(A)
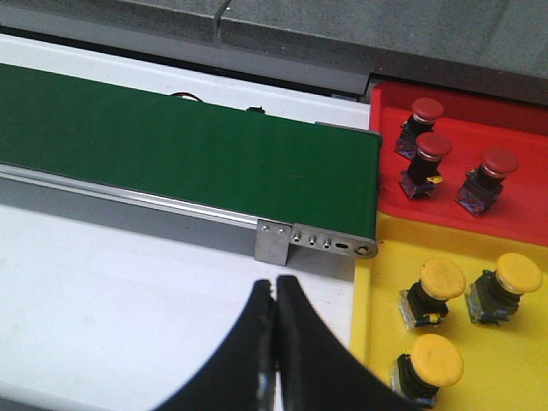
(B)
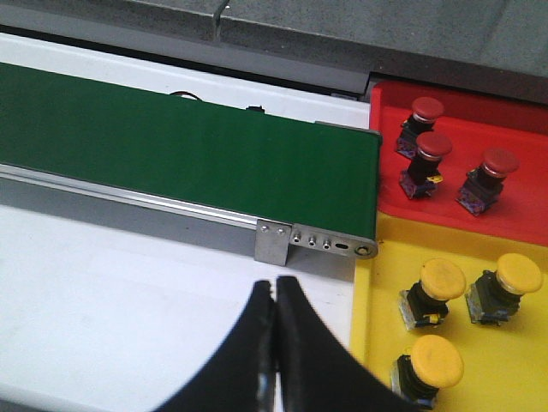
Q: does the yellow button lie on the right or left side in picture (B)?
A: right
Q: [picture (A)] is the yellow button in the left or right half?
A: right
